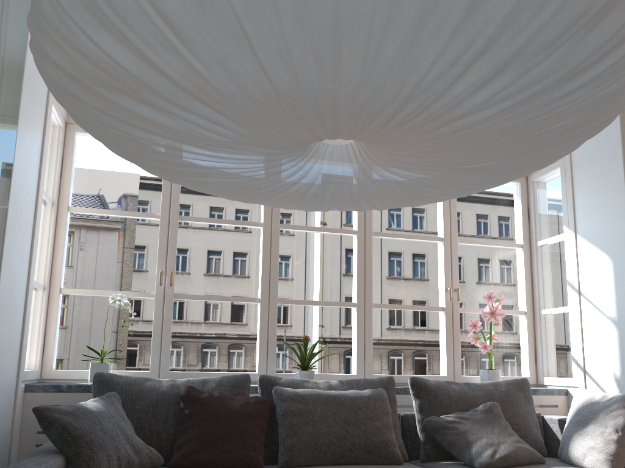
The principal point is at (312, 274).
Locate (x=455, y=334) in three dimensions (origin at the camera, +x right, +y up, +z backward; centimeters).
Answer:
(105, -44, -398)

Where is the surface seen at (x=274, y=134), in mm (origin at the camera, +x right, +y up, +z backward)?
(-84, 313, -1208)

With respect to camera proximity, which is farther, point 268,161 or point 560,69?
point 268,161

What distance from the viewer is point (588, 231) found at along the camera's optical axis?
3.67 meters

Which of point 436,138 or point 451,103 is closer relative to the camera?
point 451,103

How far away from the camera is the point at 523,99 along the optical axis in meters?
1.07

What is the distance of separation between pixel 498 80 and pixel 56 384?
285 centimetres

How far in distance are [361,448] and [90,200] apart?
61230 millimetres

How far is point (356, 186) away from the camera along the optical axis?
1.57m

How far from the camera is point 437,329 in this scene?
51887 mm

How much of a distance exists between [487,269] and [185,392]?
51.9 meters

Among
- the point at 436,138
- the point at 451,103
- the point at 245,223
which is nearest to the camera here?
the point at 451,103

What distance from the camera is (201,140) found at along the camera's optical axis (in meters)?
1.25

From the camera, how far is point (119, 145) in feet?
4.56

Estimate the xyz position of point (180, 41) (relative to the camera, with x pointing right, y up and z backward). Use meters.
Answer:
(-0.23, 0.41, -0.94)

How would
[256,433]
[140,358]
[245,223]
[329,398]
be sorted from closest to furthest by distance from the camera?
[256,433]
[329,398]
[245,223]
[140,358]

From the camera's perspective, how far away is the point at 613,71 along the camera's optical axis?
1.07 meters

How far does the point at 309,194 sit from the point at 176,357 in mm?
58509

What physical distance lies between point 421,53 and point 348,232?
9.76ft

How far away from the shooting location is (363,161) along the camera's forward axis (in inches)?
58.1

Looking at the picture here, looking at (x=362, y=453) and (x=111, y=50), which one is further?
(x=362, y=453)

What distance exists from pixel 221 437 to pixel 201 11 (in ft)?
7.02

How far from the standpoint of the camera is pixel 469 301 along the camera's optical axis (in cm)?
5159
